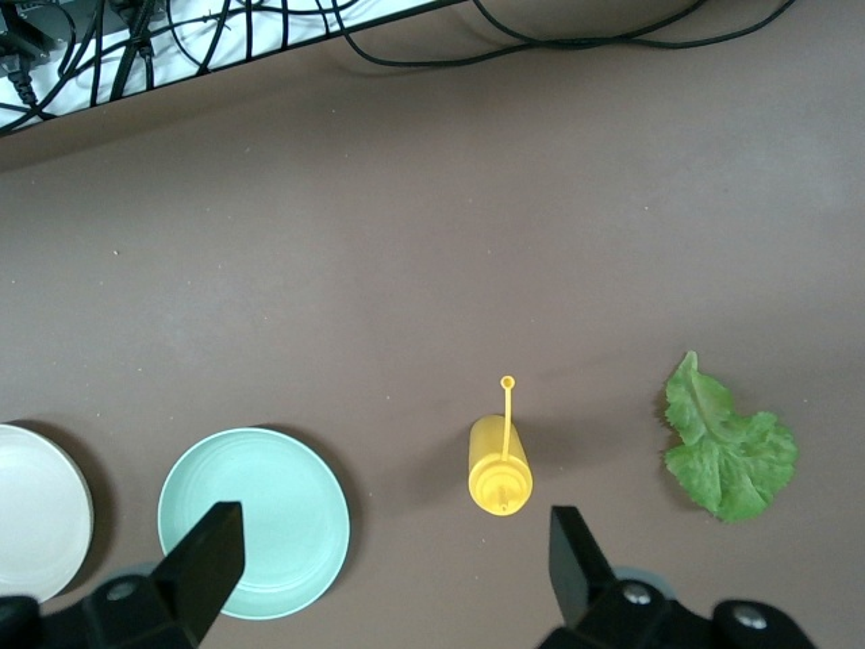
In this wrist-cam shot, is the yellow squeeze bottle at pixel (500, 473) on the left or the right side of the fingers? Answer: right
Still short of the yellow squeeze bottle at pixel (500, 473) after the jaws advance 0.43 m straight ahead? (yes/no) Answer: no
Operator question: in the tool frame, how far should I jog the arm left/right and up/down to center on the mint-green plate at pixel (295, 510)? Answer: left: 0.133 m, down: 0.175 m
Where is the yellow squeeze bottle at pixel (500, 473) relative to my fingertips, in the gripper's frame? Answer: right: 0.060 m, down: 0.074 m, forward: 0.213 m
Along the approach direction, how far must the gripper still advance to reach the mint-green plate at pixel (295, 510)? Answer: 0.364 m
